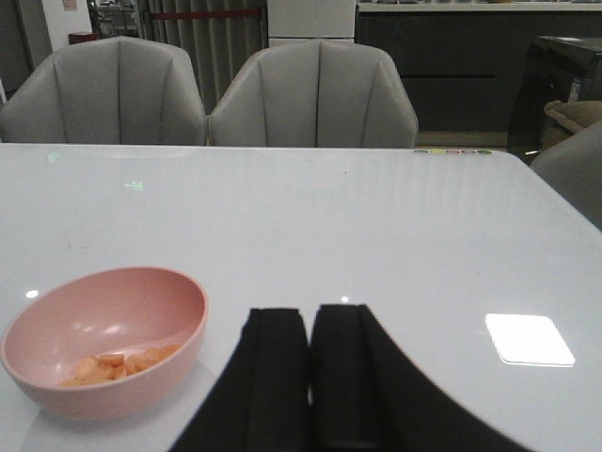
the spot at <132, 82> range from camera = 1081 mm.
the spot at <183, 53> range from camera = 1087 mm.
the spot at <266, 56> range from camera = 1051 mm.
the spot at <352, 158> range from camera = 786 mm.
